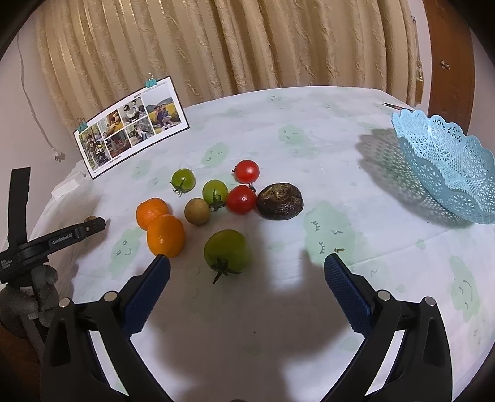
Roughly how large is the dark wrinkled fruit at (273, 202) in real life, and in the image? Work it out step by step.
Actual size ≈ 4.1 cm
Edges: (256, 204), (302, 199)
Size in the image = √((302 − 256)² + (204 − 199)²) = 46 px
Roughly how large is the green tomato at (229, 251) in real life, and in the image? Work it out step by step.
Actual size ≈ 3.3 cm
Edges: (205, 261), (248, 245)
Size in the image = √((248 − 205)² + (261 − 245)²) = 46 px
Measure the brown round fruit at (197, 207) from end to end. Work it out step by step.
Actual size ≈ 2.7 cm
Edges: (197, 198), (197, 225)
Size in the image = 225 − 198 = 27 px
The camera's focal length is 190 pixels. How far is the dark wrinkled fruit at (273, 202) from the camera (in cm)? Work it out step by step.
Distance from the camera = focal length × actual size / size in the image = 190 × 4.1 / 46 = 16.9 cm
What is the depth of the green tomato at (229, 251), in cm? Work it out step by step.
Distance from the camera = focal length × actual size / size in the image = 190 × 3.3 / 46 = 13.6 cm
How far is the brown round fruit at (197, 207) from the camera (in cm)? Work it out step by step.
Distance from the camera = focal length × actual size / size in the image = 190 × 2.7 / 27 = 19.0 cm
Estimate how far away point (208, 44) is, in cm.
58.0
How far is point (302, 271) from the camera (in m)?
0.132
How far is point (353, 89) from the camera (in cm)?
42.4
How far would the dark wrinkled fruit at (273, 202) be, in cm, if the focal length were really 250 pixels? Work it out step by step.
Distance from the camera = focal length × actual size / size in the image = 250 × 4.1 / 46 = 22.3 cm
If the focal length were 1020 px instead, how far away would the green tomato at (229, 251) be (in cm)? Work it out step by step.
Distance from the camera = focal length × actual size / size in the image = 1020 × 3.3 / 46 = 73.2 cm
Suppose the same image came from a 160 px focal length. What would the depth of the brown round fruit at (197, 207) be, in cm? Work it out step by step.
Distance from the camera = focal length × actual size / size in the image = 160 × 2.7 / 27 = 16.0 cm
